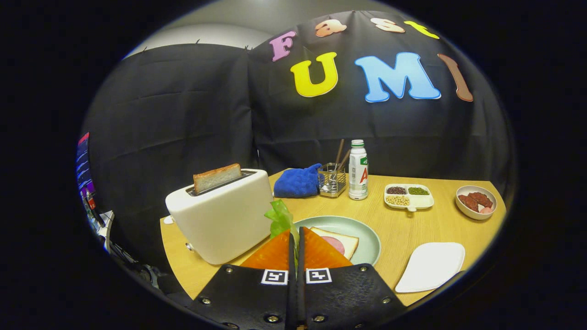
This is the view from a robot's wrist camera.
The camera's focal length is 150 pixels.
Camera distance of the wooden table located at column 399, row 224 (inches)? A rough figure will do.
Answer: roughly 11 inches
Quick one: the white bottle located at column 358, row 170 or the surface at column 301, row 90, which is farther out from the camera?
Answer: the surface at column 301, row 90
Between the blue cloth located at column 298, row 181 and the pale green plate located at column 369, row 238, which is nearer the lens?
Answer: the pale green plate
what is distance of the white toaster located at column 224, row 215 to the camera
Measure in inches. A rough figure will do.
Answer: roughly 9 inches
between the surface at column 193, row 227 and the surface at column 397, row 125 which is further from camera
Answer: the surface at column 397, row 125
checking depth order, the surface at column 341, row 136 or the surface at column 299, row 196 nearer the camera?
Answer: the surface at column 299, row 196
